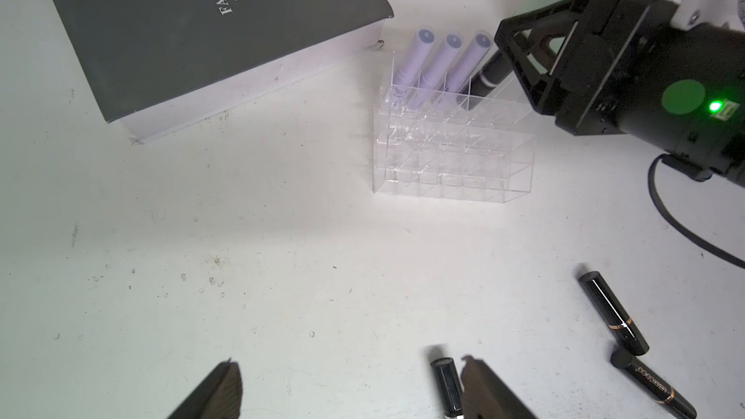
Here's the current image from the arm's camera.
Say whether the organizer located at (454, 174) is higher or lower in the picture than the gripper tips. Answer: higher
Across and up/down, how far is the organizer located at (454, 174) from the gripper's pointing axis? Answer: 10.4 centimetres to the right, 3.9 centimetres down
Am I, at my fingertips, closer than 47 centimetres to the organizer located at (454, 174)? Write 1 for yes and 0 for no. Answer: 1
